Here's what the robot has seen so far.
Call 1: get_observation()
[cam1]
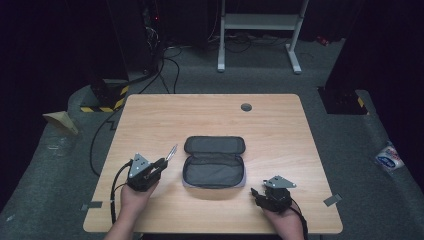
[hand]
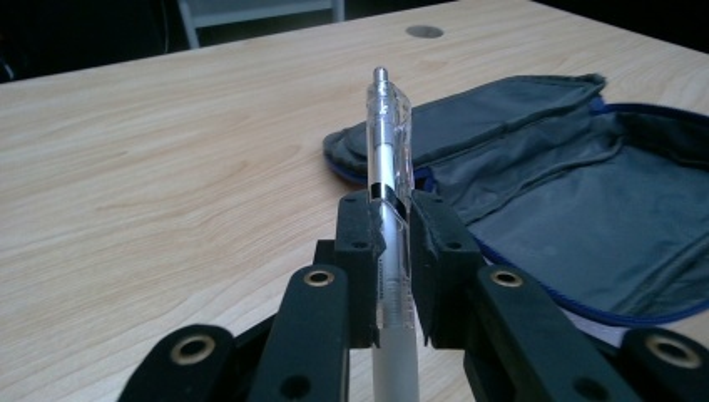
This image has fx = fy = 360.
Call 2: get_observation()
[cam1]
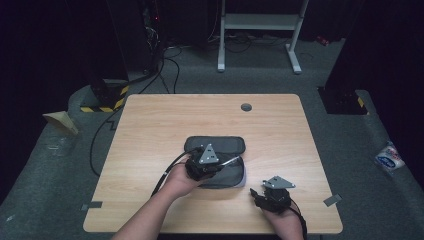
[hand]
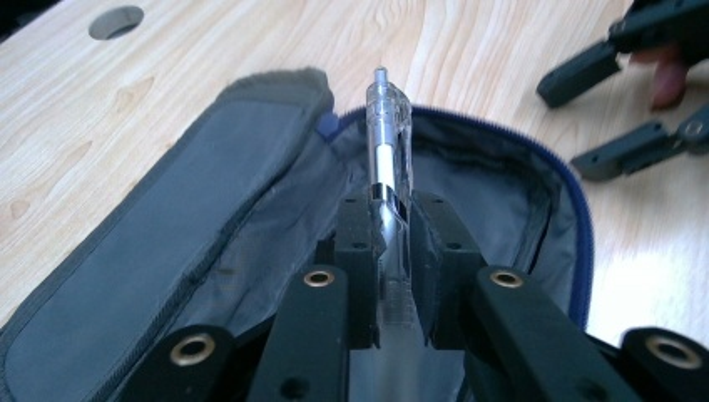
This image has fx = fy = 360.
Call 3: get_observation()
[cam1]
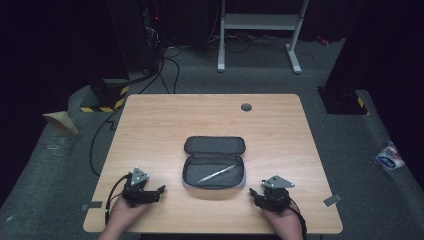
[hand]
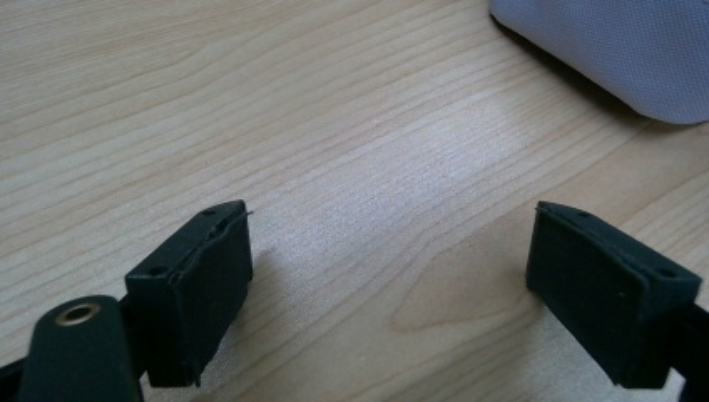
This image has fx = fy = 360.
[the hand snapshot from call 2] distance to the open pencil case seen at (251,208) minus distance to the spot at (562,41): -3 inches
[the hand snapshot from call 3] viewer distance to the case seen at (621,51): 5 inches
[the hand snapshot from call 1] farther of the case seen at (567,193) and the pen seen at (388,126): the case
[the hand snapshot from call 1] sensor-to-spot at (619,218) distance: 9 inches
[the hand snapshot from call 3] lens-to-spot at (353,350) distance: 4 inches
